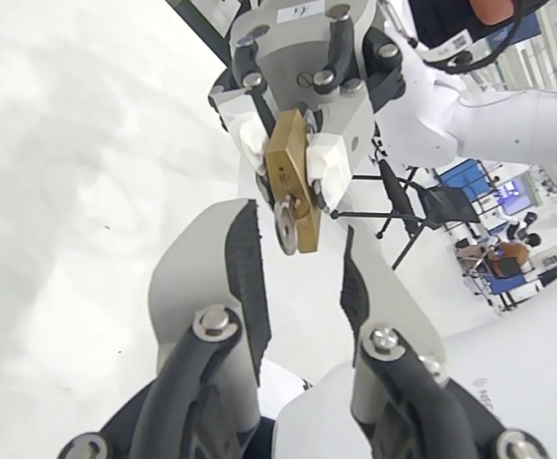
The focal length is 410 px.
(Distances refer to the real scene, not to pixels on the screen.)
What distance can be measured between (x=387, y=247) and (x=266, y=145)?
3.185 meters

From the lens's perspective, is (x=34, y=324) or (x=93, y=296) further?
(x=93, y=296)

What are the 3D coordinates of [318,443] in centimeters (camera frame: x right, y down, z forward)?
(3.8, 20.8, 38.0)

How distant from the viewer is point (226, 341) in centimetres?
8.3

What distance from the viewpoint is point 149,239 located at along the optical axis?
357 millimetres

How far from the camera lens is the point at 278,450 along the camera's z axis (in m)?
0.409

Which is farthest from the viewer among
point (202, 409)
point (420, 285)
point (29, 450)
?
point (420, 285)

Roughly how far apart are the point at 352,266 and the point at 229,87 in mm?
113

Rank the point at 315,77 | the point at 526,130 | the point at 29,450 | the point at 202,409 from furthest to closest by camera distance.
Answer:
the point at 526,130 > the point at 29,450 > the point at 315,77 > the point at 202,409

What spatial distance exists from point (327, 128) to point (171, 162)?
0.314 meters

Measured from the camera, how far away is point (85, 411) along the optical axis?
24.5cm

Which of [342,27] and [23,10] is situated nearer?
[342,27]

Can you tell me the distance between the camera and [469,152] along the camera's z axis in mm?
509

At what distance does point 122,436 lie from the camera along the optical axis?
0.241 feet

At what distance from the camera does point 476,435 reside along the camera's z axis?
0.224ft

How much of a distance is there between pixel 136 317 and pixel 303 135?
0.220 metres

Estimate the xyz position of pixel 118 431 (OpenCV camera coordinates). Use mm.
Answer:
(-29, 37, 74)

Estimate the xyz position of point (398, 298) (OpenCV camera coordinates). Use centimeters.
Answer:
(3.0, 1.7, 9.9)

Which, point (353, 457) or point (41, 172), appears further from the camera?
point (353, 457)

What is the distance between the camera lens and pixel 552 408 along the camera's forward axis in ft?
0.900

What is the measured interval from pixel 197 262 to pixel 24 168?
25.2 cm

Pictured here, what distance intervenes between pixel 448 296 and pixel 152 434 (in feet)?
14.345

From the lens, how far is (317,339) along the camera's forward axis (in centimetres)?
182.0
